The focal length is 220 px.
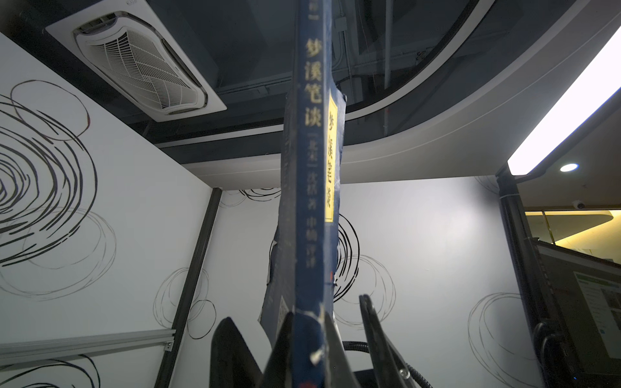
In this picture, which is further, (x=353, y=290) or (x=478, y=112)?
(x=478, y=112)

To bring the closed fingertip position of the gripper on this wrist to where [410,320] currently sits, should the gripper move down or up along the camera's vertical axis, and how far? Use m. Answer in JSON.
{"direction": "down", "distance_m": 0.256}

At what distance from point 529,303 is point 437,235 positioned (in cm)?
22.9

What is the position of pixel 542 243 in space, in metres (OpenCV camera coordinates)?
(0.481, 0.089, 0.444)

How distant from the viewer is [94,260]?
55.2 centimetres

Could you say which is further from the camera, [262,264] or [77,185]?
[262,264]

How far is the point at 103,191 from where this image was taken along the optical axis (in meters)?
0.573

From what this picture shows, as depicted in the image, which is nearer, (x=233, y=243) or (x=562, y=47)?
(x=233, y=243)

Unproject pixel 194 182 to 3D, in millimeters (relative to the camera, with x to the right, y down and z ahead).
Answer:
(-452, -54, 862)

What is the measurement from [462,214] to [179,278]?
0.964 meters

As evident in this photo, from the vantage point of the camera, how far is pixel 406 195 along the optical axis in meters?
0.719

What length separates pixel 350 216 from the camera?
0.747 metres

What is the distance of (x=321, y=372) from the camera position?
0.199 ft

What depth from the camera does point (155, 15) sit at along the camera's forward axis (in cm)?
148.5

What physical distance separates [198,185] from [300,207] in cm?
92.7

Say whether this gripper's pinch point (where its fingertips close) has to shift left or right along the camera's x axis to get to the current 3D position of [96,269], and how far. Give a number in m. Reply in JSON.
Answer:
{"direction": "left", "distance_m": 0.544}

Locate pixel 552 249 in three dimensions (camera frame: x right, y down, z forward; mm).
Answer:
(498, 99, 442)

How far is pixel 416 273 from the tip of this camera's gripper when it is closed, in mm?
627

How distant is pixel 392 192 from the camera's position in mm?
738

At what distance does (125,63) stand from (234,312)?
7.110ft

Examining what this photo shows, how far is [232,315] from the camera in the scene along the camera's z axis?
0.732 meters

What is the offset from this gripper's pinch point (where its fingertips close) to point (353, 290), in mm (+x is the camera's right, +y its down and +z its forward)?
(137, 209, 557)

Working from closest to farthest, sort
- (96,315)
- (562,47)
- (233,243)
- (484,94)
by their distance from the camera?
(96,315)
(233,243)
(562,47)
(484,94)

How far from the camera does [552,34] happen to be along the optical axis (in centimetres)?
131.7

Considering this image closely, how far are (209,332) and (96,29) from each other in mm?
2209

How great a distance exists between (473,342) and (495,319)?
2.97 inches

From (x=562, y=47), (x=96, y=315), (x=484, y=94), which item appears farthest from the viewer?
(x=484, y=94)
